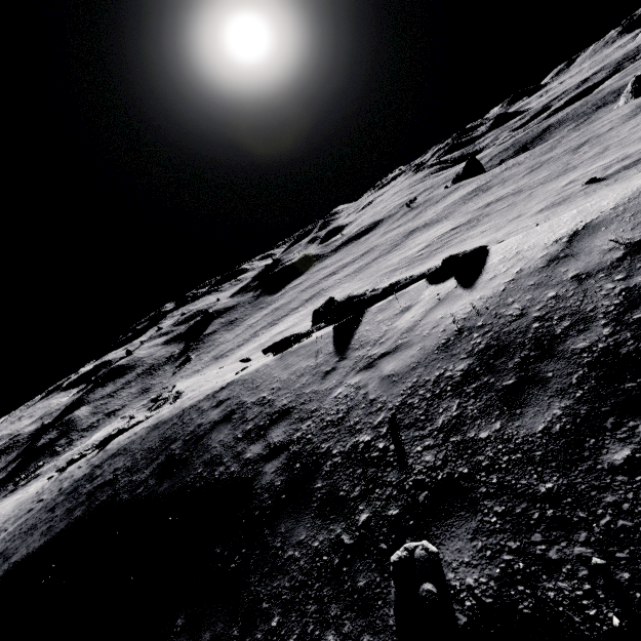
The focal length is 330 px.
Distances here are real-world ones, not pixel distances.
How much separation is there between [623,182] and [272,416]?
38.5 meters

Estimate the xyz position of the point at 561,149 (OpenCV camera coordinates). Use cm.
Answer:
(4721, -3356, 6431)

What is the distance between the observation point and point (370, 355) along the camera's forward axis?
6.54 meters

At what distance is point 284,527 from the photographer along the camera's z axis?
420cm

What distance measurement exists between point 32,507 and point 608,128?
86.7 meters

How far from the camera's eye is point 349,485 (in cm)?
397

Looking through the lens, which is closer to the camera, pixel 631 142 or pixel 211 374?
pixel 211 374

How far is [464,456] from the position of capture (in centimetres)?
324

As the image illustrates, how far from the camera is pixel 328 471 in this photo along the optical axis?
4414mm

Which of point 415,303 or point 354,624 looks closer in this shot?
point 354,624

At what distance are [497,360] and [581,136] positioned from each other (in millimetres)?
85338

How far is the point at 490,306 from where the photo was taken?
4.76 meters

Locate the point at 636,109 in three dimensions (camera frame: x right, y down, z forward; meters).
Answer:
(55.69, -37.25, 57.87)

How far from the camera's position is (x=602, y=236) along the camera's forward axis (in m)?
4.29

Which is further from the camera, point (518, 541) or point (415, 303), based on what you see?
point (415, 303)

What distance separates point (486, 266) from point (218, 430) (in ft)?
22.5

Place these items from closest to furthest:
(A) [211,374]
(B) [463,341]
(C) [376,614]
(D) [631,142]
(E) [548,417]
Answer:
(C) [376,614]
(E) [548,417]
(B) [463,341]
(A) [211,374]
(D) [631,142]

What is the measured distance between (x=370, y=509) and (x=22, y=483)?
34604 millimetres

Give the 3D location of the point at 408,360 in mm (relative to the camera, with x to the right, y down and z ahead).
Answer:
(1370, 623, 5103)

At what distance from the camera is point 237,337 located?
79768 millimetres

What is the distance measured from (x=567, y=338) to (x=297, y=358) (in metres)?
6.22

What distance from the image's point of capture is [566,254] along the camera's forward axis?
14.7 feet

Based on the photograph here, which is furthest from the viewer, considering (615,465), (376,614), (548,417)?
(548,417)
